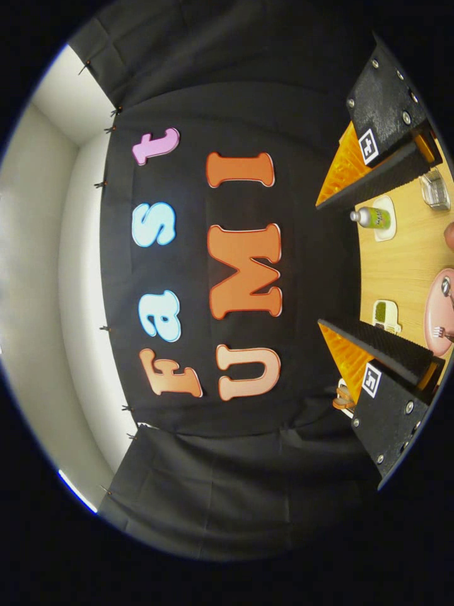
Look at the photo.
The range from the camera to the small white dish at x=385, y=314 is 0.481 metres.
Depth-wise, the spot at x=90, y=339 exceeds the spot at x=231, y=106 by 0.485 metres.
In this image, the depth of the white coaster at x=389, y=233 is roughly 0.413 metres.
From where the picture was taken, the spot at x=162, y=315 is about 0.881 metres away.
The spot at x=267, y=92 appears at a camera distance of 0.571 metres.
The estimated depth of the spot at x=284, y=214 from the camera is 0.710 metres.
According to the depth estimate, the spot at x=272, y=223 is 0.725 metres from the camera.
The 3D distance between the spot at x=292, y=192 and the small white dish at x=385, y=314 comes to 0.608 metres.
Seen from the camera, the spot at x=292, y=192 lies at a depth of 0.685 metres.
